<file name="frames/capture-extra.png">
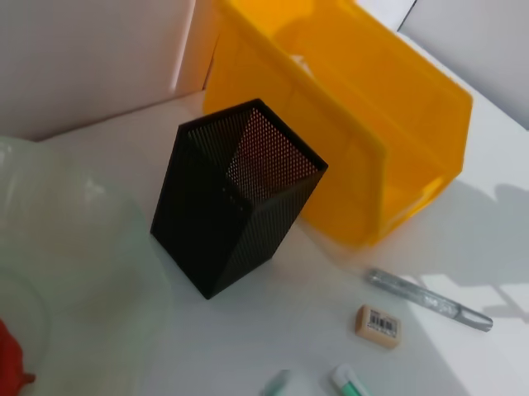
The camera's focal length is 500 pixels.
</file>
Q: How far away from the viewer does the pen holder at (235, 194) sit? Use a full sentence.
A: The pen holder at (235, 194) appears at a camera distance of 291 millimeters.
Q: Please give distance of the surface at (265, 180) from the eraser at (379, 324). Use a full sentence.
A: distance from the surface at (265, 180) to the eraser at (379, 324) is roughly 140 millimeters
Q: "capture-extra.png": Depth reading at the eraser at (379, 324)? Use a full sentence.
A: Looking through the camera, the eraser at (379, 324) is about 385 millimeters away.
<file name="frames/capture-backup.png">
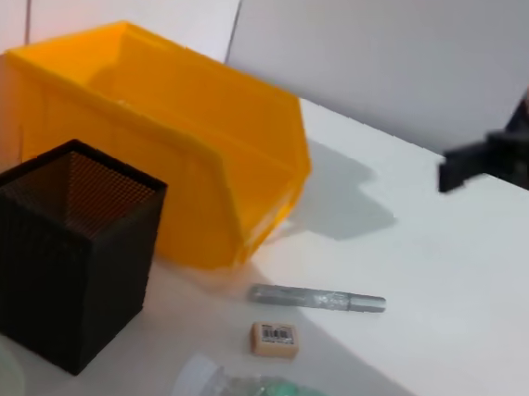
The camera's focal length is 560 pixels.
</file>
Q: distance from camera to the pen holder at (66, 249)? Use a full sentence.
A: The pen holder at (66, 249) lies at roughly 302 millimeters from the camera.
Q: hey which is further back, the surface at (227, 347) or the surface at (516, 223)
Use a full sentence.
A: Between the surface at (516, 223) and the surface at (227, 347), the one that lies farther from the camera is the surface at (516, 223).
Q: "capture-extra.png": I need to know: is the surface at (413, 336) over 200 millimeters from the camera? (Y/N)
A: Y.
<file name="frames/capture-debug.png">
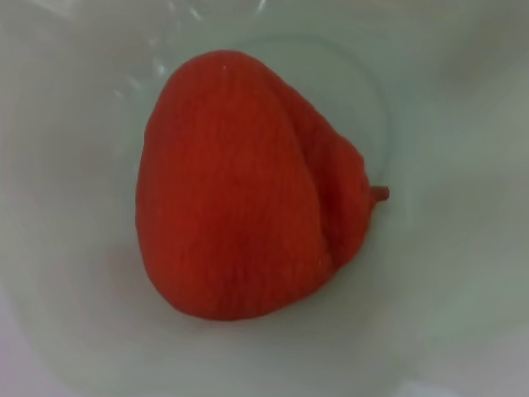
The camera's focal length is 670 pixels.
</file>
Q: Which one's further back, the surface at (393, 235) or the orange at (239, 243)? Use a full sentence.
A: Seen from the camera, of the surface at (393, 235) and the orange at (239, 243) the further one is the surface at (393, 235).
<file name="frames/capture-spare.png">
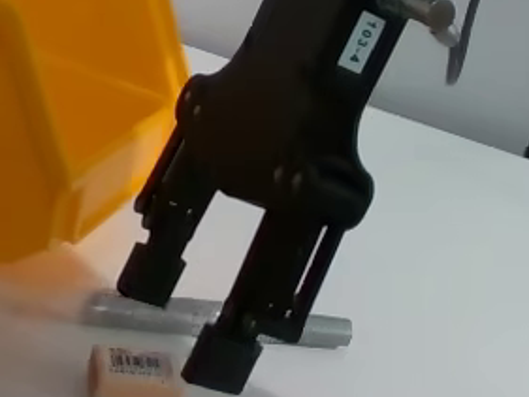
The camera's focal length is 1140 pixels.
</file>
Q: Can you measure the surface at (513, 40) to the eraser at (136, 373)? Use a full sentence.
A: Between the surface at (513, 40) and the eraser at (136, 373), the distance is 510 millimeters.
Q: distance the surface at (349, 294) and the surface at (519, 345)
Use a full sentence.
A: The real-world distance between the surface at (349, 294) and the surface at (519, 345) is approximately 82 millimeters.
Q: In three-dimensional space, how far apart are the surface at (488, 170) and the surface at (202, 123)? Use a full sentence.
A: Measured point to point, the surface at (488, 170) and the surface at (202, 123) are 445 millimeters apart.
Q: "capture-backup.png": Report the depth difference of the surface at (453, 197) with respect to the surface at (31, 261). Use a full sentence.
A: The depth of the surface at (453, 197) exceeds that of the surface at (31, 261) by 359 millimeters.
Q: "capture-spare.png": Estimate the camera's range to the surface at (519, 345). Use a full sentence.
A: Seen from the camera, the surface at (519, 345) lies at a depth of 547 millimeters.
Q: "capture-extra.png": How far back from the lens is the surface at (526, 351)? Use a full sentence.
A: Looking through the camera, the surface at (526, 351) is about 435 millimeters away.
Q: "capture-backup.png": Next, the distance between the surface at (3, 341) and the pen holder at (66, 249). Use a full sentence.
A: The distance of the surface at (3, 341) from the pen holder at (66, 249) is about 103 millimeters.
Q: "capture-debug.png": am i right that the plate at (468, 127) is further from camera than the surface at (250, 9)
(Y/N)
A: N.
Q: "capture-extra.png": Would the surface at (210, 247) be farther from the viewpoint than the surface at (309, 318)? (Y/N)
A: N.
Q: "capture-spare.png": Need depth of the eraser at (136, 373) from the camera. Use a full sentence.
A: The camera sees the eraser at (136, 373) at a depth of 415 millimeters.
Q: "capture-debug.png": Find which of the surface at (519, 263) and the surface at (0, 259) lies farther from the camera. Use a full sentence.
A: Between the surface at (519, 263) and the surface at (0, 259), the one lying at greater depth is the surface at (0, 259).
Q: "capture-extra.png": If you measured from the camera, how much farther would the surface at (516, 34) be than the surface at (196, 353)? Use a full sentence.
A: Taking the surface at (196, 353) as the reference, the surface at (516, 34) is farther away by 353 millimeters.
